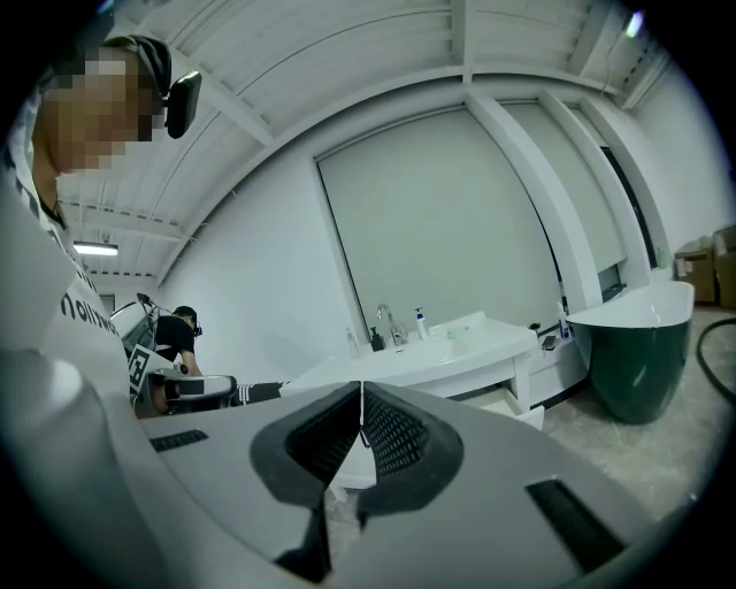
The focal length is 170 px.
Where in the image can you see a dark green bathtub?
[638, 345]

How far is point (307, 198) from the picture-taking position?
1.24 meters

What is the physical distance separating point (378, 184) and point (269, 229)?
1.00 m

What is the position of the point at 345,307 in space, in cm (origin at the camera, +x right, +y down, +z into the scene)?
(-12.9, 6.9, 113.9)

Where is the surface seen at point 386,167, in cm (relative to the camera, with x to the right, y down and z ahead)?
(17.8, -105.8, 121.0)

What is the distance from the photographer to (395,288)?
1.22 meters

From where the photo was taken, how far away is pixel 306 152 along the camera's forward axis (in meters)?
1.26

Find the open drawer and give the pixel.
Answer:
(534, 417)

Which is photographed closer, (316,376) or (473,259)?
(316,376)

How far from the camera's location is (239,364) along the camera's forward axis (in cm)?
149.4

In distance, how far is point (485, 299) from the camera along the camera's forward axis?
1045mm

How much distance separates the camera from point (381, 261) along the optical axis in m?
1.24

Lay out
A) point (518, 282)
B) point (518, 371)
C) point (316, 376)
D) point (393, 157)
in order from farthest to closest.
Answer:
point (393, 157) > point (518, 282) > point (316, 376) > point (518, 371)

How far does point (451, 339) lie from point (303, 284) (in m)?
1.04

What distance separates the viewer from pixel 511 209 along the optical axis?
37.60 inches

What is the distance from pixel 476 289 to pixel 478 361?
0.78 metres

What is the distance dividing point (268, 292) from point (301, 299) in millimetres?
362

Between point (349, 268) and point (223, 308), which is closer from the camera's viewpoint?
point (349, 268)

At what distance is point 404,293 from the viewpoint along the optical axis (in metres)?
1.20
